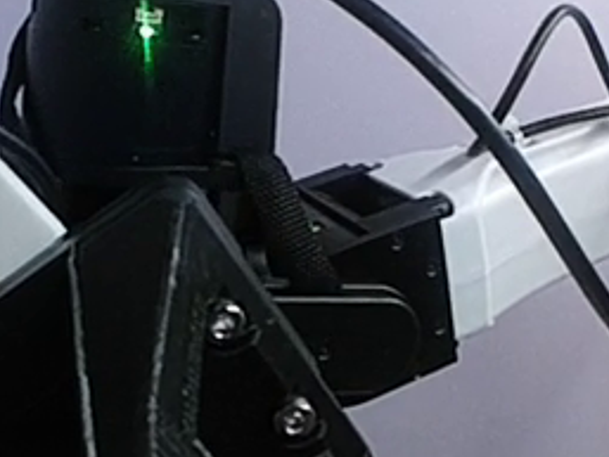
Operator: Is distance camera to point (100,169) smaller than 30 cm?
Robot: yes
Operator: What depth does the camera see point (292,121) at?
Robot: 67.2 cm
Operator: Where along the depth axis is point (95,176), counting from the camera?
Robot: 20.6 cm
